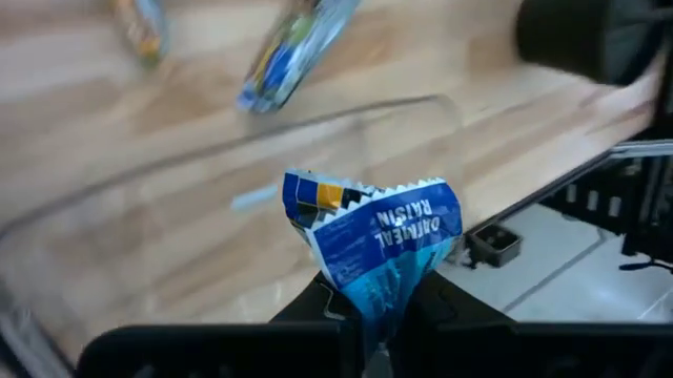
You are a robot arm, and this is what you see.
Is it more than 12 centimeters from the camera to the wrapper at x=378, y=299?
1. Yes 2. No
2

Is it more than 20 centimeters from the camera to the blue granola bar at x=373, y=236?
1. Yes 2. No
2

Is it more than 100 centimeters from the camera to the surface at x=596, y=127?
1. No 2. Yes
1

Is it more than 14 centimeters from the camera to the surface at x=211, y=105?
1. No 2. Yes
2

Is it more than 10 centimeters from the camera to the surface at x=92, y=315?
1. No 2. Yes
2

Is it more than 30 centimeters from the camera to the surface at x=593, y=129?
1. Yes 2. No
1

